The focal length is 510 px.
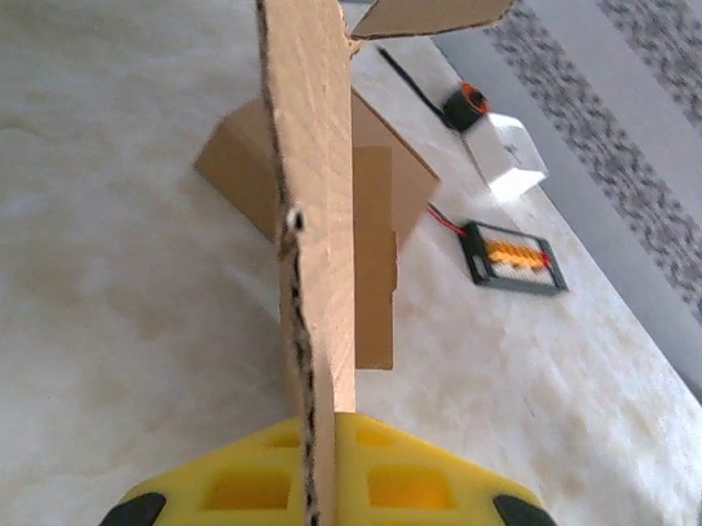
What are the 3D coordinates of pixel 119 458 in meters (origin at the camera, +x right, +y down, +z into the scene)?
(-0.115, 0.097, 0.246)

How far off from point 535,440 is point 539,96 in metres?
0.513

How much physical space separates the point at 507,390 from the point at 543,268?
167mm

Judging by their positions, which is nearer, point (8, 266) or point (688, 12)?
point (8, 266)

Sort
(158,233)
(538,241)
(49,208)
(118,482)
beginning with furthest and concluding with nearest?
(538,241) → (158,233) → (49,208) → (118,482)

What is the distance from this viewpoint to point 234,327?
1.049ft

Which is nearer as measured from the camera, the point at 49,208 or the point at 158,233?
the point at 49,208

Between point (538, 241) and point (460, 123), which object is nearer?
point (538, 241)

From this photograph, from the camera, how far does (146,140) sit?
345mm

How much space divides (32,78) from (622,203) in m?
0.724

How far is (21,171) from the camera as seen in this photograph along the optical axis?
0.280 meters

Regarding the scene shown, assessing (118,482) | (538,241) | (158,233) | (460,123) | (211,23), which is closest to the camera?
(118,482)

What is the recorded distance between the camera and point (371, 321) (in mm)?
326

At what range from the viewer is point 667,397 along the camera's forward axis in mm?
644

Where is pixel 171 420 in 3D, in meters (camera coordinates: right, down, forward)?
(-0.097, 0.085, 0.269)

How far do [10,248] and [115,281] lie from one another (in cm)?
5.5

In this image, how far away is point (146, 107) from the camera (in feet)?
1.174

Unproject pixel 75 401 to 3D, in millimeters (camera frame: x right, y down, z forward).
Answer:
(-137, 69, 245)

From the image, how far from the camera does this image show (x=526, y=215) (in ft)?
2.124

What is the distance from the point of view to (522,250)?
1.787ft

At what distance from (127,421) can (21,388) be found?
53 mm

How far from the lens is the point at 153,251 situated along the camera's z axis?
0.309 metres

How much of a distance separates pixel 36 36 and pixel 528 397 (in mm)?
485
